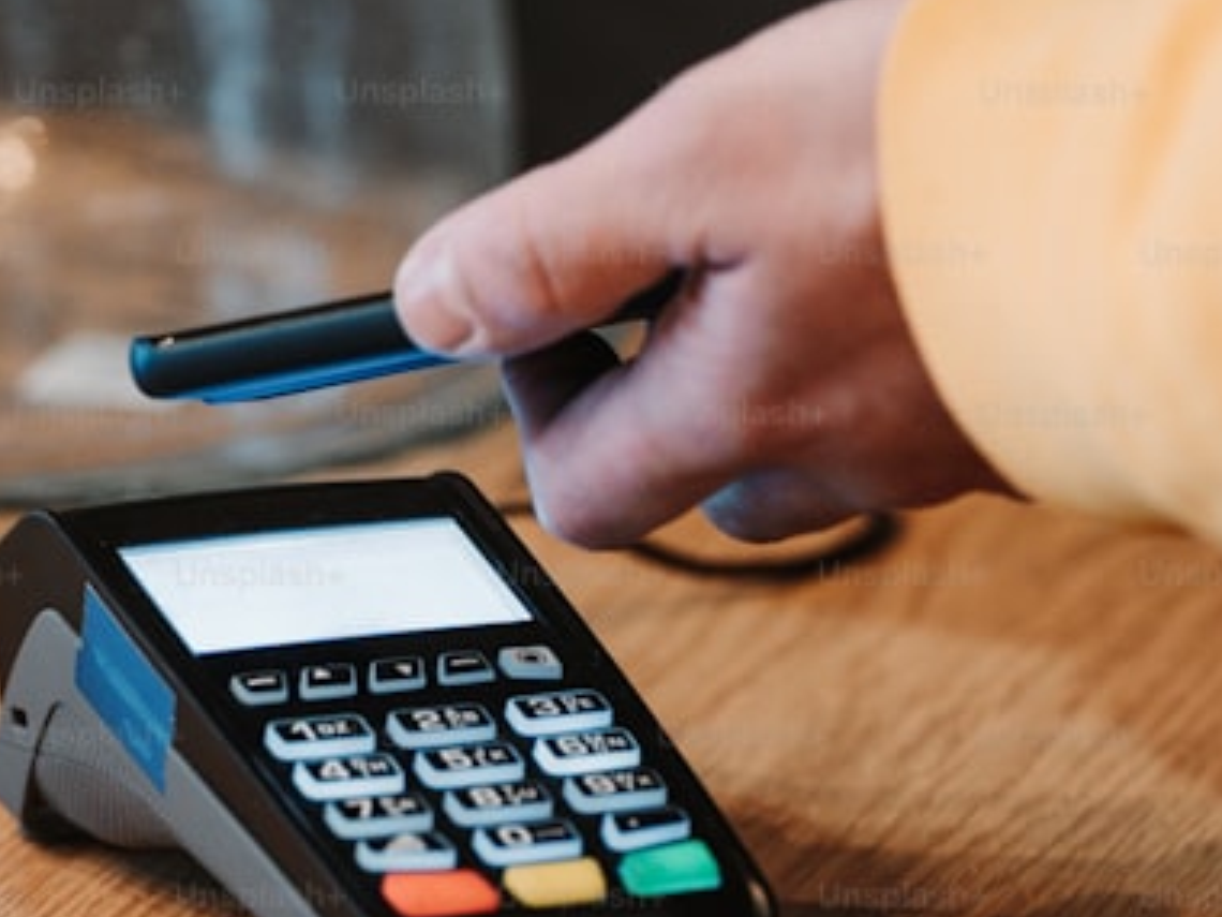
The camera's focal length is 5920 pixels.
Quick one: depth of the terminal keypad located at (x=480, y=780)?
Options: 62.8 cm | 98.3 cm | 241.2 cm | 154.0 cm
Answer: 98.3 cm
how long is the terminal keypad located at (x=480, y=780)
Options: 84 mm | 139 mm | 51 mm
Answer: 84 mm
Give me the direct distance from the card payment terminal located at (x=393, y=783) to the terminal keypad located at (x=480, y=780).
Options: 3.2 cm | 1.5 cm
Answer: 1.5 cm
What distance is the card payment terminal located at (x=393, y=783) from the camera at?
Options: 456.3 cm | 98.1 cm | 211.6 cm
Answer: 98.1 cm
